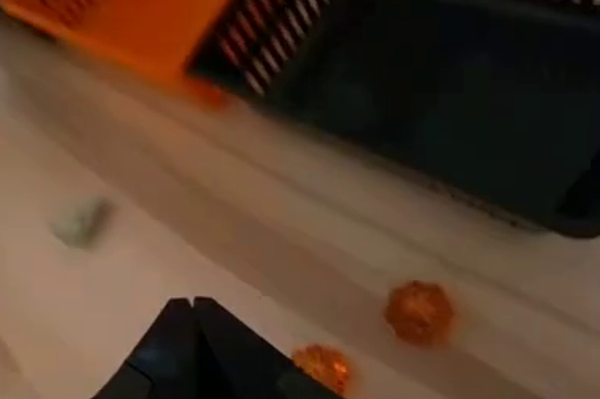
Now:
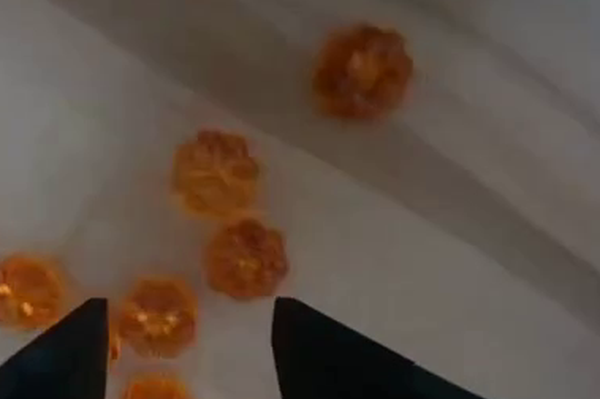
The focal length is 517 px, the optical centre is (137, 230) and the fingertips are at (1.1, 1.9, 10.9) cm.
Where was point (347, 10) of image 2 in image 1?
[400, 272]
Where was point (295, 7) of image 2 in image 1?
[365, 270]
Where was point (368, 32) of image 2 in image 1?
[416, 285]
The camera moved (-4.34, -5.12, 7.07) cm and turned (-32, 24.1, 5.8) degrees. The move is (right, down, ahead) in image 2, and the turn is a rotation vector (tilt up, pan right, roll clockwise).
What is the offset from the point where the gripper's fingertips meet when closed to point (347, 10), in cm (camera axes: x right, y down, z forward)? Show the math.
Same point in image 1: (400, 272)
Lens distortion: small
With the camera's turn undone = (400, 272) rotated by (32, -24.1, -5.8) degrees = (162, -46)
Disparity in x = 162 - 347 = -185 px
Pixels from centre = 162 - 137 = 25 px
Depth = (focal length * move right - pixels from centre * move ahead) / disparity = (517 * (-4.34) - 25 * 7.07) / (-185) = (-2243.78 - 176.75) / (-185) = -2420.53 / (-185) = 13.1 cm
Right of the camera = (x - centre x) * depth / focal length = (347 - 137) * 13.1 / 517 = 5.3 cm
Down from the camera = (y - centre y) * depth / focal length = (10 - 230) * 13.1 / 517 = -5.6 cm
Offset = (right, down, depth) - fingertips = (5.3, -5.6, 13.1) - (1.1, 1.9, 10.9) = (4.2, -7.5, 2.2) cm
Would closing now pinch that exact spot? no
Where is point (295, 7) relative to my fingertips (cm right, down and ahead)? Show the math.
Same point in image 1: (365, 270)
Lens distortion: small
With the camera's turn undone = (365, 270) rotated by (32, -24.1, -5.8) degrees = (130, -47)
Disparity in x = 130 - 295 = -165 px
Pixels from centre = 130 - 137 = -7 px
Depth = (focal length * move right - pixels from centre * move ahead) / disparity = (517 * (-4.34) - (-7) * 7.07) / (-165) = (-2243.78 - (-49.49)) / (-165) = -2194.29 / (-165) = 13.3 cm
Right of the camera = (x - centre x) * depth / focal length = (295 - 137) * 13.3 / 517 = 4.1 cm
Down from the camera = (y - centre y) * depth / focal length = (7 - 230) * 13.3 / 517 = -5.7 cm
Offset = (right, down, depth) - fingertips = (4.1, -5.7, 13.3) - (1.1, 1.9, 10.9) = (3.0, -7.6, 2.4) cm
Would closing now pinch that exact spot? no
